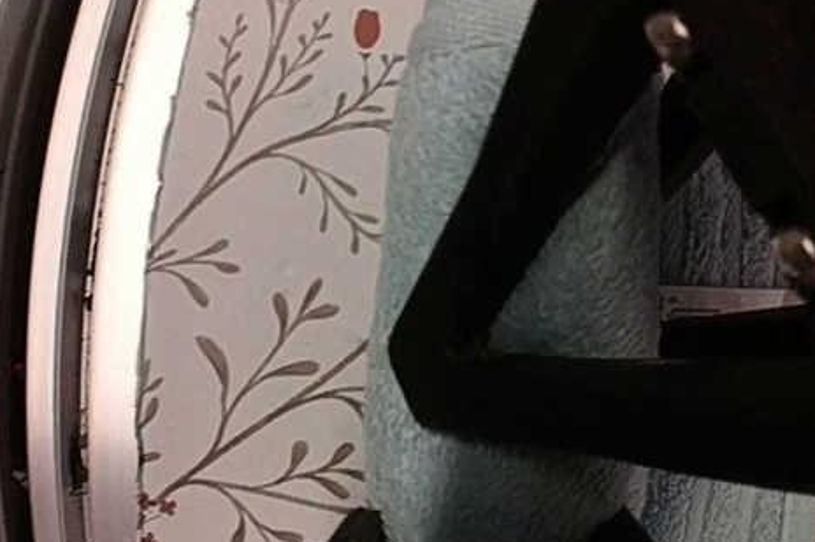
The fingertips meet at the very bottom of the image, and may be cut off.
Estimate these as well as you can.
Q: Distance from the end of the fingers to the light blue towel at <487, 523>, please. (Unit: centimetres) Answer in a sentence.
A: The fingertips are 2.0 cm from the light blue towel at <487, 523>.
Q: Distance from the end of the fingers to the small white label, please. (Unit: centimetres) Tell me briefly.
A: The fingertips are 6.4 cm from the small white label.
